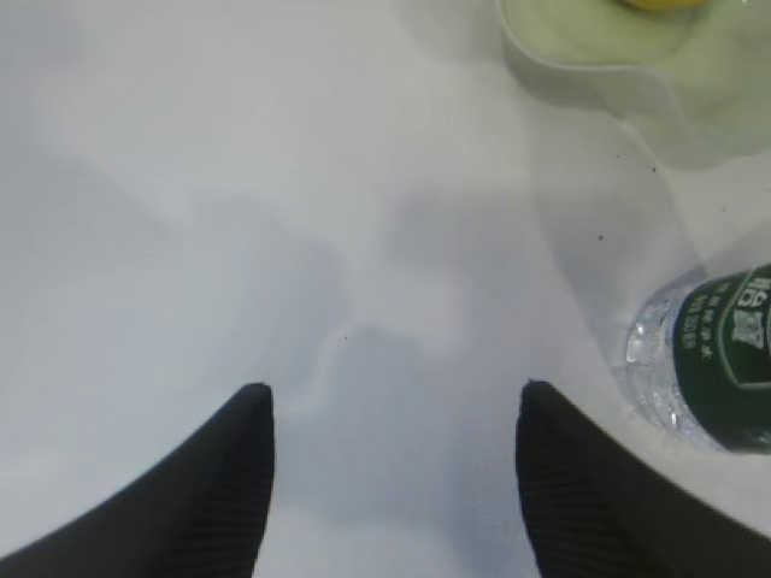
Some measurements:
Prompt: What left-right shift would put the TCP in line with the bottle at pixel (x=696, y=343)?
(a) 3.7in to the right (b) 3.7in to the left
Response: (a) 3.7in to the right

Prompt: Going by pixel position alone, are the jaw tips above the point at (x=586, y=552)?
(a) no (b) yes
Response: (b) yes

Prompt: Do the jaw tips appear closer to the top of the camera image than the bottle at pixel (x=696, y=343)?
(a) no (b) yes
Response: (a) no

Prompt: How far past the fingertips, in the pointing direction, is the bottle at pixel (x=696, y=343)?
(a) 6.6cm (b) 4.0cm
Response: (a) 6.6cm

